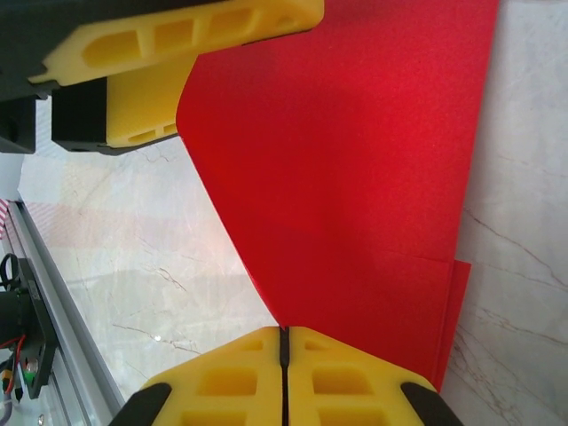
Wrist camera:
How far does the camera sit from pixel (x=308, y=43)?

Depth: 0.12 m.

Q: distance between the paper plane at (x=355, y=177) and pixel (x=319, y=353)?

~0.06 m

Measure how far pixel (x=308, y=43) and pixel (x=323, y=309) are from each other.

Straight line: 0.09 m.

What distance is the paper plane at (x=355, y=177) from the camera at?

Around 0.11 m.

What depth would a depth sensor at the camera report for pixel (x=376, y=51)?

Looks like 0.11 m.

Which is the more distant of pixel (x=344, y=21) and pixel (x=319, y=353)?

Pixel (x=344, y=21), I'd say.

Determine whether pixel (x=219, y=236) is positioned farther from the camera than pixel (x=323, y=309). Reply YES or NO.

YES.

Give me the range from the camera to pixel (x=109, y=337).

The depth is 0.25 m.

